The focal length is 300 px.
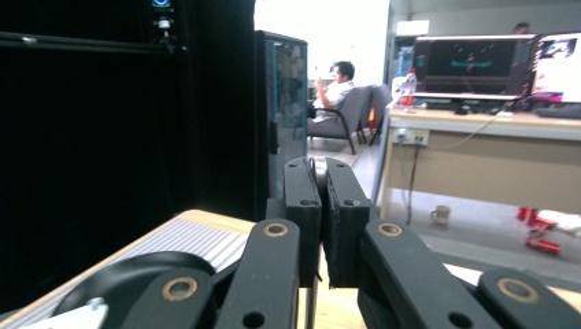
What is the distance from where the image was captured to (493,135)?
1.396 metres

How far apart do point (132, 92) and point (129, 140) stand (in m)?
0.209

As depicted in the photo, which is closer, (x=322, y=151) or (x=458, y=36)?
(x=458, y=36)

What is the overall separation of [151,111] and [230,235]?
102.1 centimetres

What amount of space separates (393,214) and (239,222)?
4.980 ft

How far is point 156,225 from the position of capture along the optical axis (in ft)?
4.954

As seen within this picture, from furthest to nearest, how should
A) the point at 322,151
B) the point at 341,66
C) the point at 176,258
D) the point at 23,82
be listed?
the point at 322,151 → the point at 341,66 → the point at 23,82 → the point at 176,258

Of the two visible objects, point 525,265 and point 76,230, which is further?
point 525,265

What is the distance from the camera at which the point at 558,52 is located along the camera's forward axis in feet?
5.067

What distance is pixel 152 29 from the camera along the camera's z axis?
1.324 meters

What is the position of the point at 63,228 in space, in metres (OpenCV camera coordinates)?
(-0.840, 0.238, 1.099)

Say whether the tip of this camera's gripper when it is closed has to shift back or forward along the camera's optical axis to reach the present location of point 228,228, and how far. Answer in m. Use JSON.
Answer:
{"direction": "forward", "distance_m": 0.522}

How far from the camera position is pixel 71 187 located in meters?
1.110

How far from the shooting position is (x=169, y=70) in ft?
4.670

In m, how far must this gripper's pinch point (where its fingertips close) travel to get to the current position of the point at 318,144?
3.774

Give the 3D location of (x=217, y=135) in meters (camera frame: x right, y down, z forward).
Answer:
(-0.378, -0.153, 1.563)

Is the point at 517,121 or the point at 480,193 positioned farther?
the point at 480,193

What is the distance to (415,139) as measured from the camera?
1.528 metres

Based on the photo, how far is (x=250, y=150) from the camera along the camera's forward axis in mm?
1544

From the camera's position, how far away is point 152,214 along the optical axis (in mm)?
1478

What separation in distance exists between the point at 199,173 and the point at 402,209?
52.45 inches

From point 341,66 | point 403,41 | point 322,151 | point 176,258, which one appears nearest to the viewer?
point 176,258

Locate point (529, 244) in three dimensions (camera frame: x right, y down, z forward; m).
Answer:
(1.390, 0.465, 1.708)

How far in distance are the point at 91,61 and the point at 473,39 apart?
1908 millimetres

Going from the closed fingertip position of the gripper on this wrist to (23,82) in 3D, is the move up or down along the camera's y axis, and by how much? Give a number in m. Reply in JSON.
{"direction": "up", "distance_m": 0.264}

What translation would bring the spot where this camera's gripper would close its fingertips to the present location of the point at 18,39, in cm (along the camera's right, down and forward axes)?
(-81.1, -37.8, 76.6)

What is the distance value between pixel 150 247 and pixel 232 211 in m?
1.146
